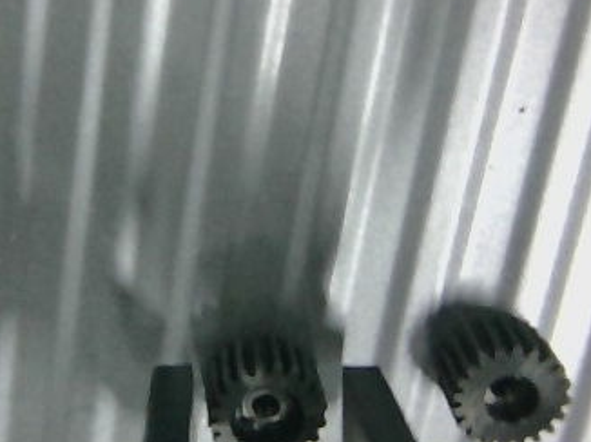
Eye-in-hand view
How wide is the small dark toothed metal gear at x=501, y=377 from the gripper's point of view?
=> 2.0 cm.
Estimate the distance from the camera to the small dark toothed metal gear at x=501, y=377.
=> 15.4 cm.
